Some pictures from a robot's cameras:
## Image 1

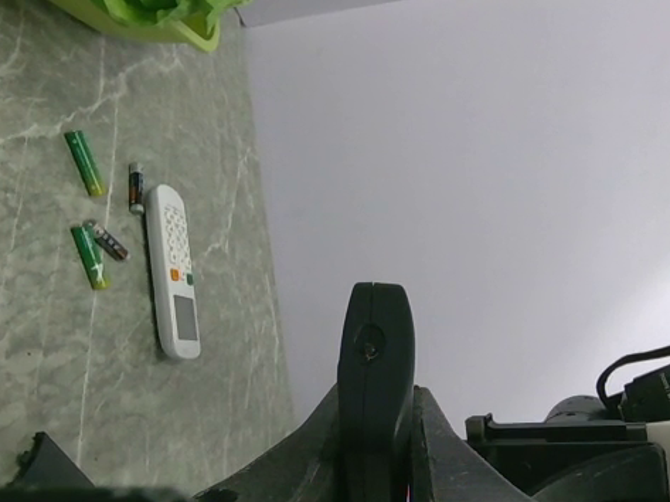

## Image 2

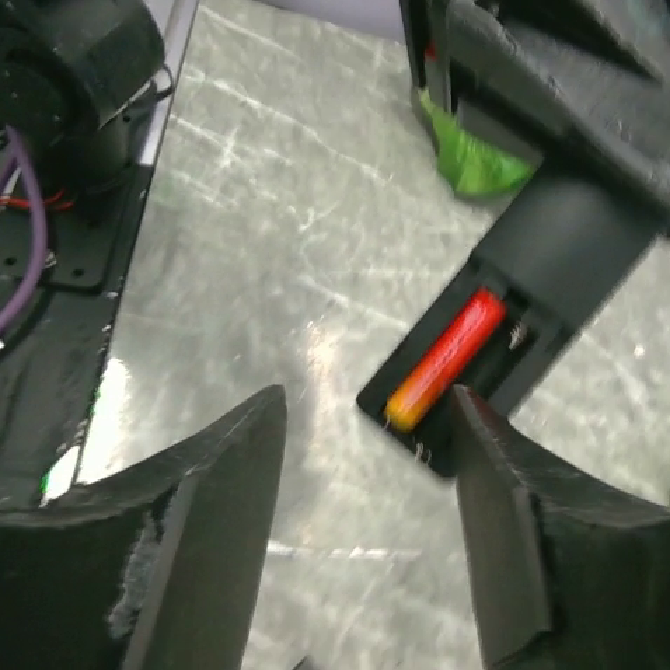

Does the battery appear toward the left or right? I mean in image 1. left
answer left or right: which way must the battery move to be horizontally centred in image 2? left
